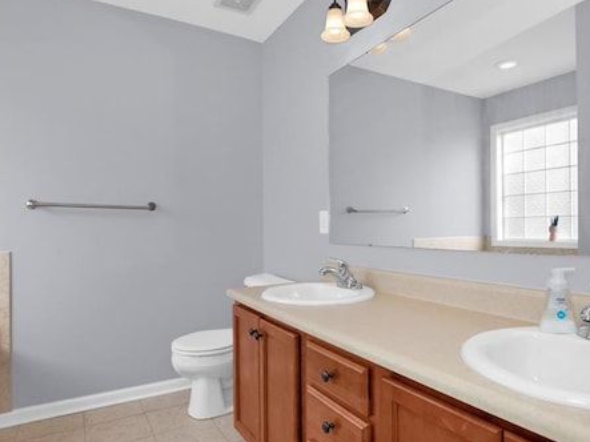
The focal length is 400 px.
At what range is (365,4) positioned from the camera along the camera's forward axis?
1.66 meters

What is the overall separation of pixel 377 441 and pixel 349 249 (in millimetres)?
1115

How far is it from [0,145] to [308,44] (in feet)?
5.76

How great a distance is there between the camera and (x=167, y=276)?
2.68 m

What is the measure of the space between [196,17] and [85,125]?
0.97 meters

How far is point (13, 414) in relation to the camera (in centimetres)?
229

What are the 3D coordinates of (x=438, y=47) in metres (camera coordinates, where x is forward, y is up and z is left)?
(1.52, 0.67, -0.56)

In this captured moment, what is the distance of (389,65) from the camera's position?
1.77 meters

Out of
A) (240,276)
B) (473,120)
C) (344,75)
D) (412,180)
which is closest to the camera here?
(473,120)

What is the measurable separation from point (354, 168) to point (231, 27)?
58.2 inches

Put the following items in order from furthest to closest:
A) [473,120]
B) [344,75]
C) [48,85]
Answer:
[48,85]
[344,75]
[473,120]

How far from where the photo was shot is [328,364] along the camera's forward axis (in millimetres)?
1170

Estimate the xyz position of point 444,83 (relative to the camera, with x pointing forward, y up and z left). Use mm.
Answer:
(1510, 526, -573)

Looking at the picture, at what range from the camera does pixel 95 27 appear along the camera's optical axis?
2.53 metres

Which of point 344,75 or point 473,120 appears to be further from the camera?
point 344,75

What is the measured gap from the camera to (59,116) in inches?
96.0

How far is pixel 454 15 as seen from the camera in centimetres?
144

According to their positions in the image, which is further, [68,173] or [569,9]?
[68,173]

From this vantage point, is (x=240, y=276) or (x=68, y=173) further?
(x=240, y=276)

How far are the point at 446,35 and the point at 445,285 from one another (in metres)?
0.93

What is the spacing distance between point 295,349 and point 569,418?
896 millimetres

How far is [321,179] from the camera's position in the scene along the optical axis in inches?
88.0

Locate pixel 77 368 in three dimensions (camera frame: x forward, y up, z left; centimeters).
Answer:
(244, -86, 125)
